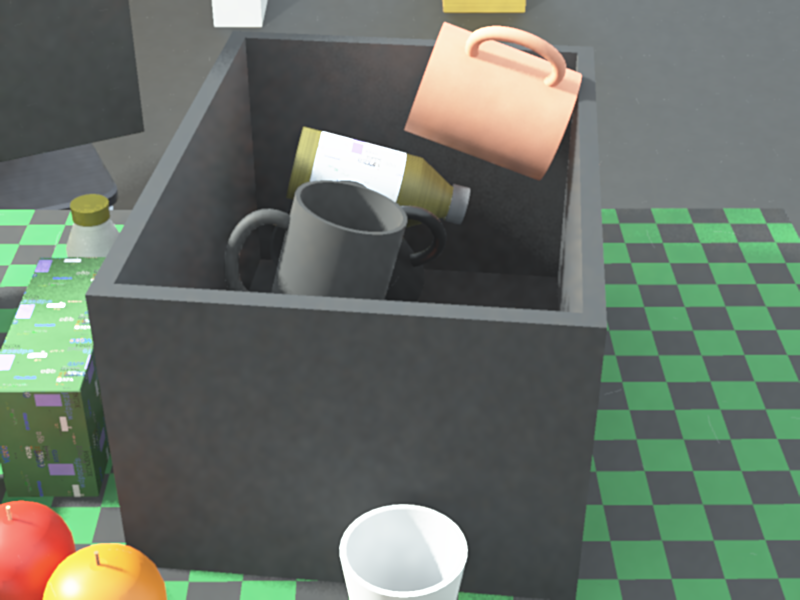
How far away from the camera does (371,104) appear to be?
107.7 cm

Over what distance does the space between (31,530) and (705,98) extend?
3.09 m

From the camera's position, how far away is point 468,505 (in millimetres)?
798

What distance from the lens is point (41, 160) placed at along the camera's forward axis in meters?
2.30

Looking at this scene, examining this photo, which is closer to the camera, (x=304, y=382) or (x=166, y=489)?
(x=304, y=382)

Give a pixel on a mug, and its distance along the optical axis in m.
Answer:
[495,98], 0.948 m

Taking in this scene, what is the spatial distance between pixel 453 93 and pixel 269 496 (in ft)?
1.10

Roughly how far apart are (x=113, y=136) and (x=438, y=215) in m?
0.33

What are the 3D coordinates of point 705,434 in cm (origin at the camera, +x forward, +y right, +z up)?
(97.6, 23.4, -10.3)

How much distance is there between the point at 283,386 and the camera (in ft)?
2.49

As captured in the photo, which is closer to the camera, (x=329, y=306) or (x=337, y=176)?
(x=329, y=306)

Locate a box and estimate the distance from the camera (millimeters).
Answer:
[53, 388], 864 millimeters

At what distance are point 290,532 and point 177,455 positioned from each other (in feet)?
0.30

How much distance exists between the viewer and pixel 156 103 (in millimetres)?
3565

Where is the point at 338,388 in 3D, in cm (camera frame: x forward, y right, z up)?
(75.7, -3.7, -5.3)

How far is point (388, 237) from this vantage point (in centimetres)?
82.5

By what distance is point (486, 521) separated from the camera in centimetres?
80.4

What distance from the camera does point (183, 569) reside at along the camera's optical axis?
33.76 inches
